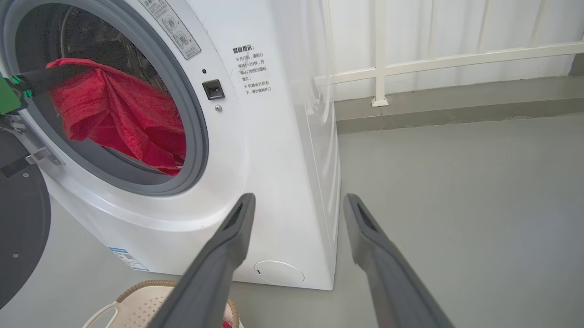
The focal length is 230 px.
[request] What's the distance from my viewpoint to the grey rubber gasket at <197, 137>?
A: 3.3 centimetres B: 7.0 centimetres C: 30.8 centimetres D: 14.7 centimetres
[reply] C
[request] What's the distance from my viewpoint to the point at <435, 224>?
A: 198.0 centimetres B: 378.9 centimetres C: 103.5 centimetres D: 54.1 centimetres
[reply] D
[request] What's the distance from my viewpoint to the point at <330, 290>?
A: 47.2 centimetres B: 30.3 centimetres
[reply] A
